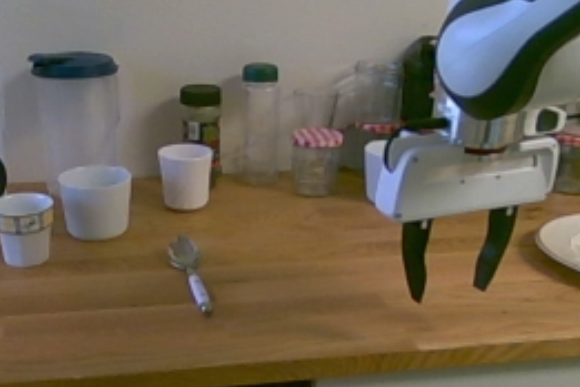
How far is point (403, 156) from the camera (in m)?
0.833
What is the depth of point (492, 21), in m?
0.677
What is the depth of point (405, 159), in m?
0.831
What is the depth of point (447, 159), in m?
0.848
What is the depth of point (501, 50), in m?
0.674
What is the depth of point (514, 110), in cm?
70.3
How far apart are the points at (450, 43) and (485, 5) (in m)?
0.039
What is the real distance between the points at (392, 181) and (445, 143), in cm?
6.3
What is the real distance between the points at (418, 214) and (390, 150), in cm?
7.2
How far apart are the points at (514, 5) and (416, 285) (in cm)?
32.7
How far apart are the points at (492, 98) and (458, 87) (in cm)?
2.9
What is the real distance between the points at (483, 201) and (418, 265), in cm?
9.0
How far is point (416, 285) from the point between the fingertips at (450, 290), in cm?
5.3
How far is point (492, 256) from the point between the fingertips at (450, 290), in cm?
5.5
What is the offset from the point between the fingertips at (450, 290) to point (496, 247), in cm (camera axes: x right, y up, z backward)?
4.5, 4.4, 1.4
